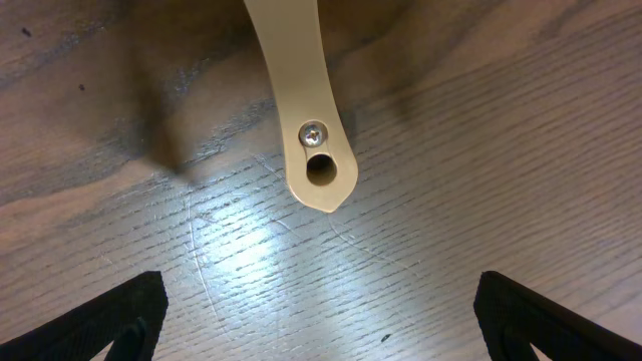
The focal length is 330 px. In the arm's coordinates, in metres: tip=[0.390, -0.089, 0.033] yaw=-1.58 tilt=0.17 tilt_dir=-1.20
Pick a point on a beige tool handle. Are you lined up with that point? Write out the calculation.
Beige tool handle: pixel (322, 171)
Where the gripper would land: (301, 225)
Gap right in the image ≈ 0.006 m
Gap up in the image ≈ 0.028 m
Image right, in the arm's axes = (cos(yaw), sin(yaw)) = (cos(-1.58), sin(-1.58)) = (-0.009, -1.000)
Image up, in the arm's axes = (-sin(yaw), cos(yaw)) = (1.000, -0.009)
Move = gap right × image right + gap up × image up = 0.006 × (-0.009, -1.000) + 0.028 × (1.000, -0.009) = (0.028, -0.006) m
Goal = tip + move = (0.390, -0.089) + (0.028, -0.006) = (0.418, -0.095) m
Distance to move = √(0.028² + (-0.006)²) = 0.029 m
Lined up (within 0.02 m)? 0.029 ≥ 0.02, so no
